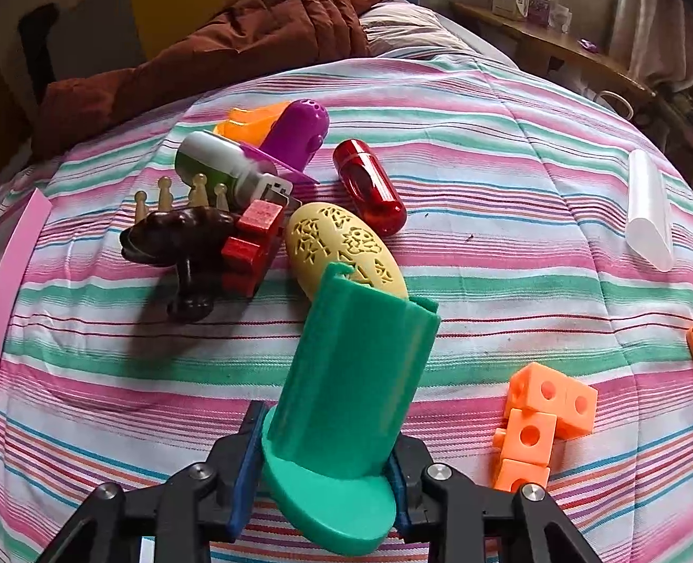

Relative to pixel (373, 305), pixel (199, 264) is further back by 6.1 centimeters.
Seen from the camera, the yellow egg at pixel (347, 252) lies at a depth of 13.8 centimeters.
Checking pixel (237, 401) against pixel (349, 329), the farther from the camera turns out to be pixel (237, 401).
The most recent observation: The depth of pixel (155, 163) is 23.1 centimeters.
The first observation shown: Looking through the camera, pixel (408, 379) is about 8.3 centimeters away.
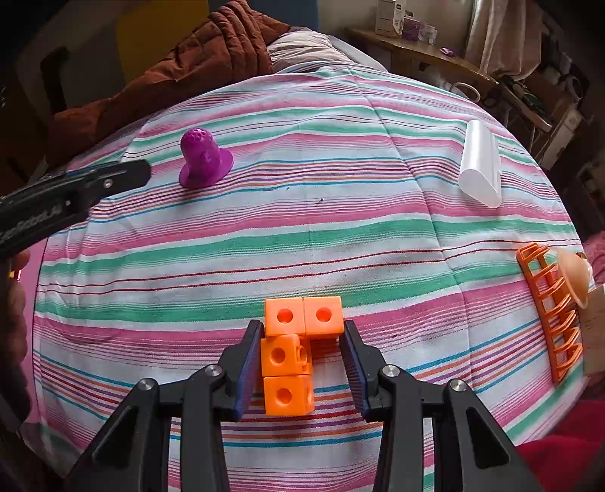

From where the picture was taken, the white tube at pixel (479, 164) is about 16.2 centimeters away.
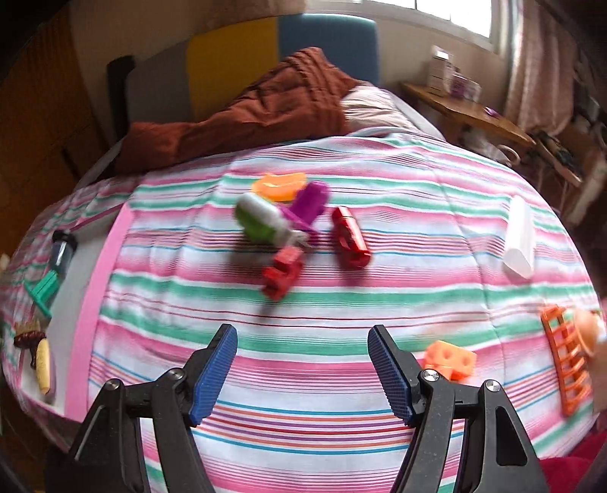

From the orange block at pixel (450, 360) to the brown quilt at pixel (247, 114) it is 46.1 centimeters.
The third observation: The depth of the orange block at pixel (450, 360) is 13.6 centimeters.
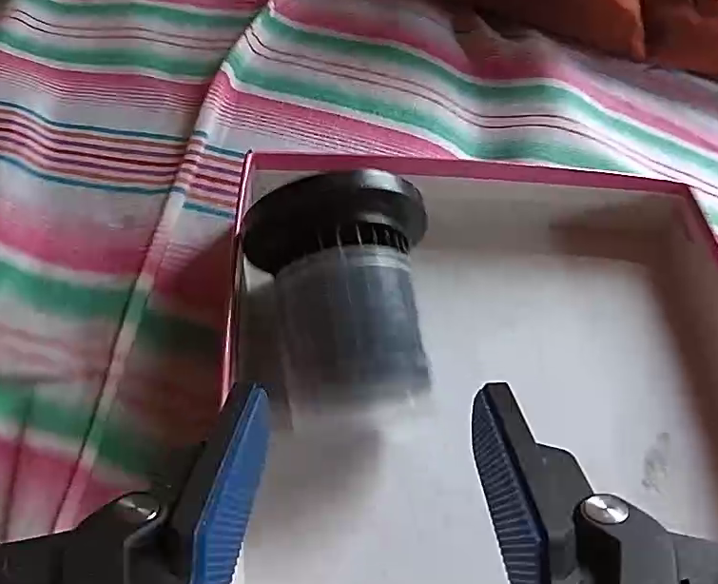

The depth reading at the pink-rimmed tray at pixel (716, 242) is 20.7 centimeters.
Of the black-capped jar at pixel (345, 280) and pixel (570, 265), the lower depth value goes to the black-capped jar at pixel (345, 280).
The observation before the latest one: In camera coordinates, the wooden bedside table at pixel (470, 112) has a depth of 55.5 centimeters.
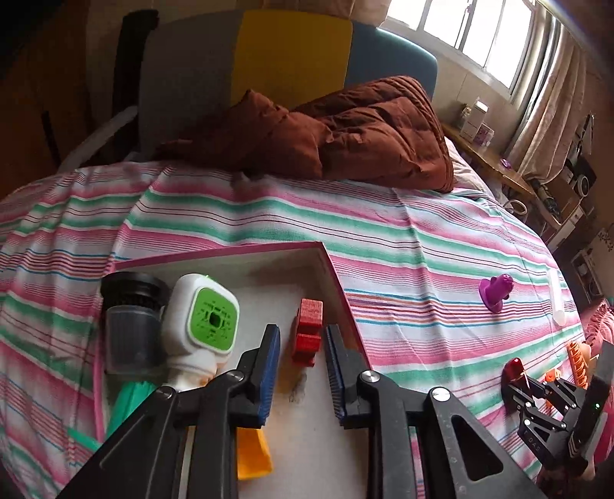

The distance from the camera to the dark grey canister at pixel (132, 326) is 11.8 centimeters.
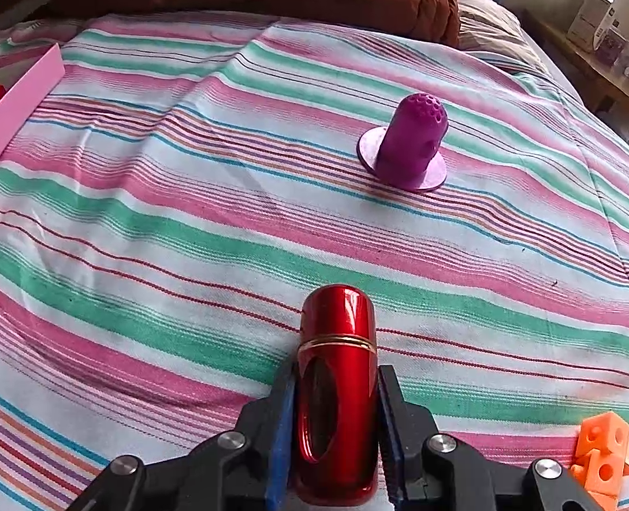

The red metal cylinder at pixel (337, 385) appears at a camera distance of 9.8 centimeters.
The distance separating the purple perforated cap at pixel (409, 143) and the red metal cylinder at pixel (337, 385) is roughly 13.8 centimeters.
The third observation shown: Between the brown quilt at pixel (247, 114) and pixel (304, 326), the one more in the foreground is pixel (304, 326).
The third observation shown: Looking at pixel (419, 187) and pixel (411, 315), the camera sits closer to pixel (411, 315).
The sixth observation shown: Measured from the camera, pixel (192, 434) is 10.3 centimeters away.
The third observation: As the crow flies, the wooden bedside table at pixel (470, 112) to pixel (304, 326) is 95.8 centimeters.
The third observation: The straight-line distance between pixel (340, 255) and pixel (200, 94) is 93.2 centimeters.
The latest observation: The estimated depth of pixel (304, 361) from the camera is 10.8 centimeters.
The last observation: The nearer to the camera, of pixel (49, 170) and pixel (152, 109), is pixel (49, 170).
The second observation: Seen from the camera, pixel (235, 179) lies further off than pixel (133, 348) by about 6.4 centimeters.
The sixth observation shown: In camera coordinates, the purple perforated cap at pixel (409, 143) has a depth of 18.3 centimeters.
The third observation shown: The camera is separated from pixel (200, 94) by 68.5 centimeters.
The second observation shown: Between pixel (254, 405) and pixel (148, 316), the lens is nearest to pixel (254, 405).
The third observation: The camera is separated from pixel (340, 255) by 23.1 centimeters.
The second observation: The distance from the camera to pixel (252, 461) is 9.3 centimeters.
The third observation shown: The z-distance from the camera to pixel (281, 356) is 17.3 centimeters.
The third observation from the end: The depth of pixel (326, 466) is 17.3 centimeters.
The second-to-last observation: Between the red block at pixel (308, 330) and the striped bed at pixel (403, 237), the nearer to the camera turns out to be the red block.
